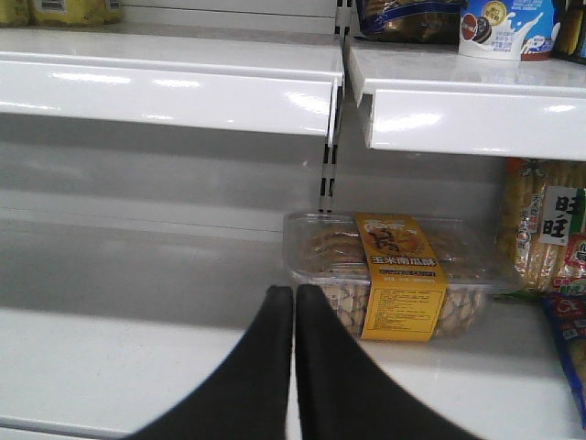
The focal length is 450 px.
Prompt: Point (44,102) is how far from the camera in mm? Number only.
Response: 250

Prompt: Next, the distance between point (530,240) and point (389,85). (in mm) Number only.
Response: 421

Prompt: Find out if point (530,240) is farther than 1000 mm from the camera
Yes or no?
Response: no

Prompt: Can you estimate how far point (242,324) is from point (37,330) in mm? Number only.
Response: 217

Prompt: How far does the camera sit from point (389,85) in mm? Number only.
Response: 218

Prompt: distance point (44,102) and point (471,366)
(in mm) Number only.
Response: 439

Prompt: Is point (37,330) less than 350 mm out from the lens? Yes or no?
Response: no

